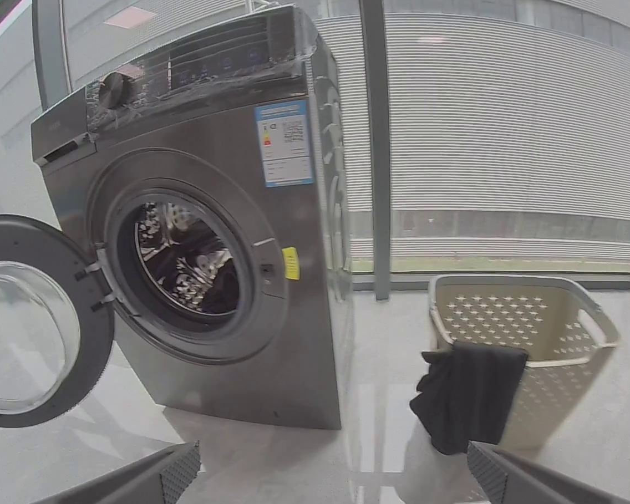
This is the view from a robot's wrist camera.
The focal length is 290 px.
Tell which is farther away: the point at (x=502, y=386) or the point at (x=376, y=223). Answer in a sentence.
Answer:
The point at (x=376, y=223), it's more distant.
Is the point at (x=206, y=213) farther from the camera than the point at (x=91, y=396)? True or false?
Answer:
False
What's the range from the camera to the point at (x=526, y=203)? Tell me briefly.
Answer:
1.048 m.
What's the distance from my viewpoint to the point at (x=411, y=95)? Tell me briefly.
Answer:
About 0.976 m.
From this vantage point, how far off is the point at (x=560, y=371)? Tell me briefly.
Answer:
Maybe 0.386 m.
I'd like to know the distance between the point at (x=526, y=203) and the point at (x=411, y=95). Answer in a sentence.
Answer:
They're about 0.646 m apart.
